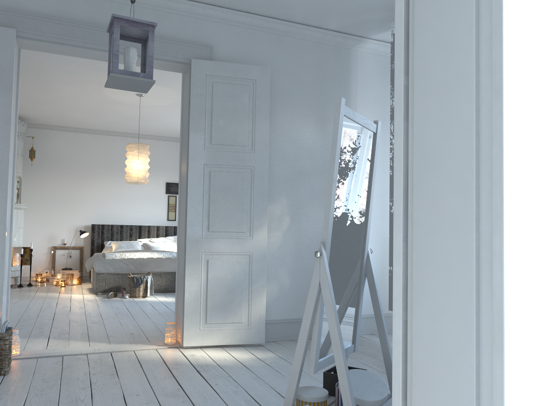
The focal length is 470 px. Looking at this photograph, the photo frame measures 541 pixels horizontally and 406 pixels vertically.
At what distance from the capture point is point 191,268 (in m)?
3.76

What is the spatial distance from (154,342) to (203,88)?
2.14 meters

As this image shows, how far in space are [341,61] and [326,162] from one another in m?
0.99

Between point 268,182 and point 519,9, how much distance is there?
2984 millimetres

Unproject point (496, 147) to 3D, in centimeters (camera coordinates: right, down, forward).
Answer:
(49, -14, 101)

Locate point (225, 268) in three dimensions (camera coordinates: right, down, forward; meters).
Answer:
(-0.37, 0.46, 3.83)

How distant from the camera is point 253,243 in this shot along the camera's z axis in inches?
153

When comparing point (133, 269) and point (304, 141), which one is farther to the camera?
point (133, 269)

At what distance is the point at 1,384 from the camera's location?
2798mm

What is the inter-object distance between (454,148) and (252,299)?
2938 millimetres

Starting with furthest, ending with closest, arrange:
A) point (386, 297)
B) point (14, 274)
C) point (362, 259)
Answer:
1. point (14, 274)
2. point (386, 297)
3. point (362, 259)

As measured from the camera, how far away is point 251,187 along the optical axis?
3.91 m

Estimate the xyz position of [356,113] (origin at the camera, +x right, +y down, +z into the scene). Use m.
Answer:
(0.38, -0.43, 2.07)

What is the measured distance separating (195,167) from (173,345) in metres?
1.45

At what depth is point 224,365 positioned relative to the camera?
10.8 feet

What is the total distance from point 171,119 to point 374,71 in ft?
13.9

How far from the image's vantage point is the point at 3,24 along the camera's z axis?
3348 millimetres

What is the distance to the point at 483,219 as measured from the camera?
1057mm

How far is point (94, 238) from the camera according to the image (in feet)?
28.4

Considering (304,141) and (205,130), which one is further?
(304,141)

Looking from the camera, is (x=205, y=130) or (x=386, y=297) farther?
(x=386, y=297)

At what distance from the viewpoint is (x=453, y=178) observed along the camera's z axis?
1.12 metres

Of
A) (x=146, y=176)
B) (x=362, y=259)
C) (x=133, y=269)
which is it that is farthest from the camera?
(x=133, y=269)
